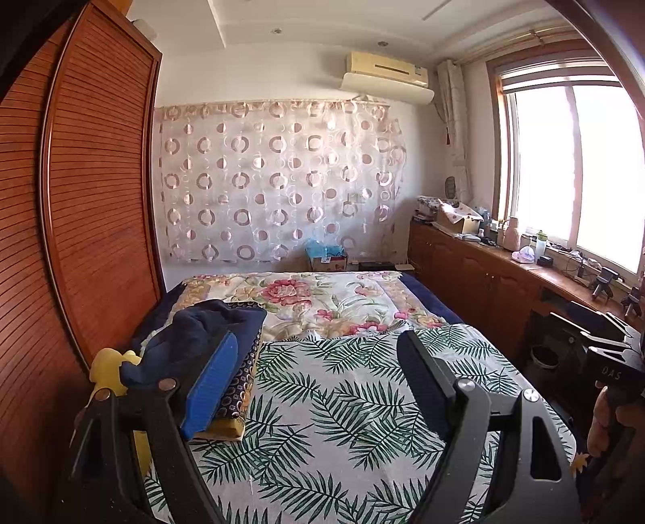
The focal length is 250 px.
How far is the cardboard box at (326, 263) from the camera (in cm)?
195.4
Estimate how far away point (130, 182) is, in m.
0.808
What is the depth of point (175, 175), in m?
1.727
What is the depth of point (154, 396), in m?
0.064
